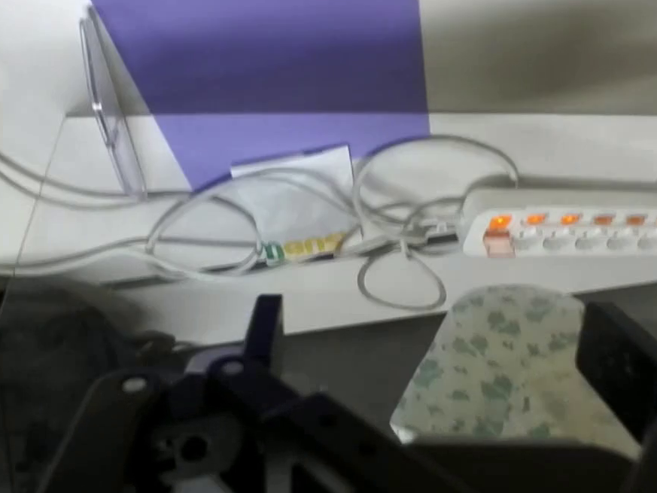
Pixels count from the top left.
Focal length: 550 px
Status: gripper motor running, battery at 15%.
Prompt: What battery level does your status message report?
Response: 15%

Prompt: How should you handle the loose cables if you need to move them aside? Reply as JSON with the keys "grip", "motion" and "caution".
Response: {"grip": "gentle pinch on a loose loop", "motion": "lift slowly and move aside", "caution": "avoid pulling on the plugs or snagging the tangled loops"}

Prompt: distance camera the white packet at (x=297, y=217)
I need it in inches. Return JSON.
Response: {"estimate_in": 24.7}

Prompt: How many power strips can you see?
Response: One

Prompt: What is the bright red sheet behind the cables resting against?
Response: The sheet is purple, not red; it's against the pale wall.

